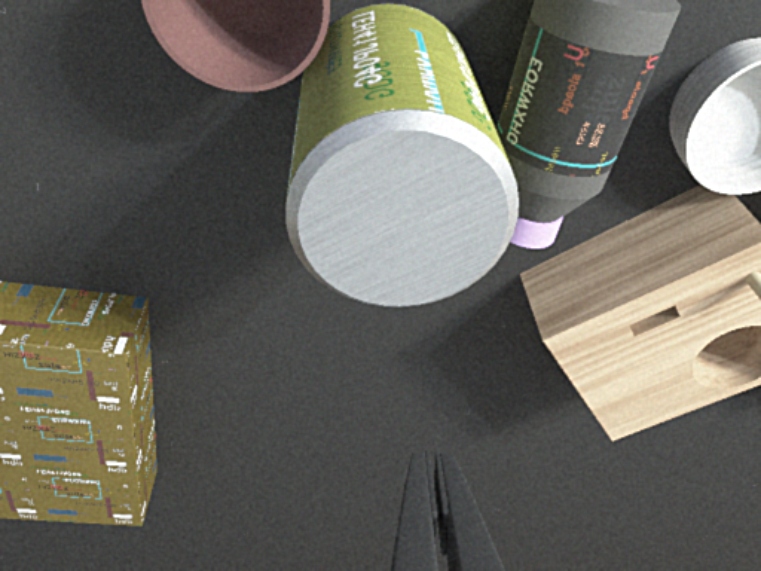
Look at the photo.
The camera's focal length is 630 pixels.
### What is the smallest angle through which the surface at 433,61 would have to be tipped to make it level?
~90 deg

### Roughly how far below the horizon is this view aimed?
~50 deg

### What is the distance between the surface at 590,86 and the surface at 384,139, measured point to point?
~0.10 m

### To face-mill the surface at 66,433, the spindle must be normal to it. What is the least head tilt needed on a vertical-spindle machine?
~0 deg

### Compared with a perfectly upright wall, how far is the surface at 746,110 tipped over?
~90 deg

